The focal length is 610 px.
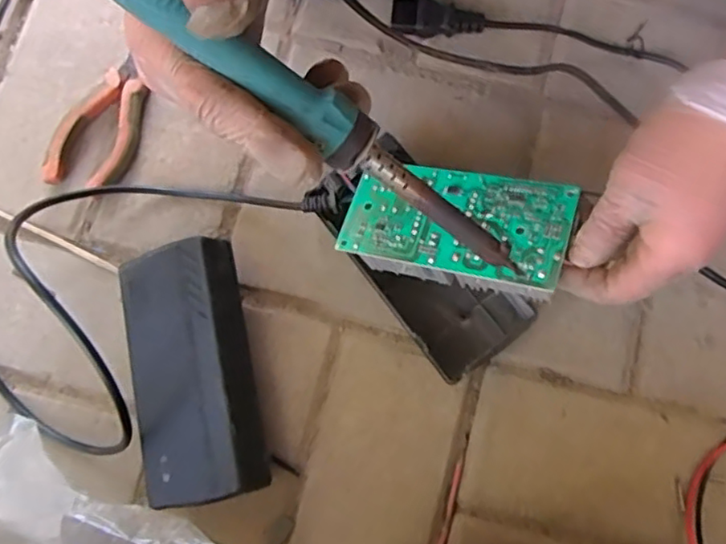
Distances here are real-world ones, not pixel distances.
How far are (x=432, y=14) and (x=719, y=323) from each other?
303 millimetres

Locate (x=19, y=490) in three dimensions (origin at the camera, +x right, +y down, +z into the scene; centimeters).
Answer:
(-18.5, 11.8, 34.5)

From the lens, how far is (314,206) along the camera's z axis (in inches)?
16.17

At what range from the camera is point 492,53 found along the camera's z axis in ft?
1.533

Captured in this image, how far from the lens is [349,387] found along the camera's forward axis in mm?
424

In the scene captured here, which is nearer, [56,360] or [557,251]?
[557,251]

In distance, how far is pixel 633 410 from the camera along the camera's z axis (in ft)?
1.325

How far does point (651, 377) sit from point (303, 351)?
240 mm

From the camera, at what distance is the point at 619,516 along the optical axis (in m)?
0.390

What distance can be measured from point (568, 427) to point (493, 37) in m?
0.294

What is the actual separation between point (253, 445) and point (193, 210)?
7.00 inches

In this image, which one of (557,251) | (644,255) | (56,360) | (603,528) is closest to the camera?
(644,255)

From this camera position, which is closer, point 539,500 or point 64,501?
point 64,501

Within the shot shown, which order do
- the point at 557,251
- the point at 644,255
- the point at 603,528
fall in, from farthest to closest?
the point at 603,528 → the point at 557,251 → the point at 644,255

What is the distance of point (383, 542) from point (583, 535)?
0.130 m

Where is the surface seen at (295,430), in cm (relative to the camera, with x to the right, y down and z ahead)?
(-4.5, 10.8, 42.2)

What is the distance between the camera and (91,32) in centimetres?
48.3

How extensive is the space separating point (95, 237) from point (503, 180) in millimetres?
292

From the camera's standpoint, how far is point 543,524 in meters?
0.395

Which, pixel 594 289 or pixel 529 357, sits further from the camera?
pixel 529 357

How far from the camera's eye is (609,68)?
17.92 inches

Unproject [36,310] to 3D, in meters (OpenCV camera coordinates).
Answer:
(-0.228, 0.027, 0.447)

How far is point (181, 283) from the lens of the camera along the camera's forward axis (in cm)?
40.0
